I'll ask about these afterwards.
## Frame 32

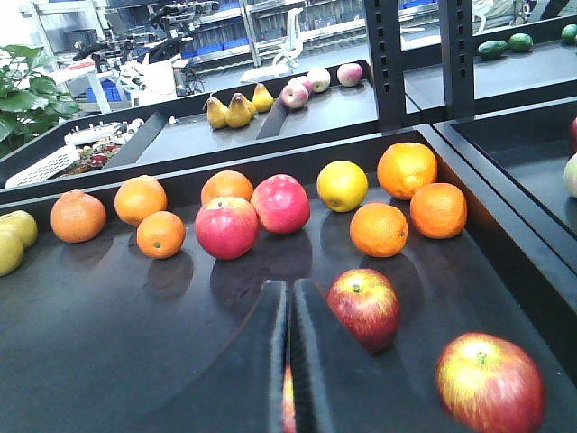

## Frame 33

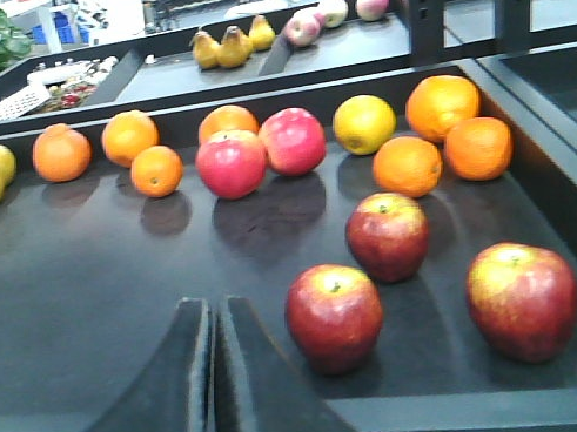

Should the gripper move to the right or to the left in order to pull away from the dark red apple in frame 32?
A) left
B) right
A
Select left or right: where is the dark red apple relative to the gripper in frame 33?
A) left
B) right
B
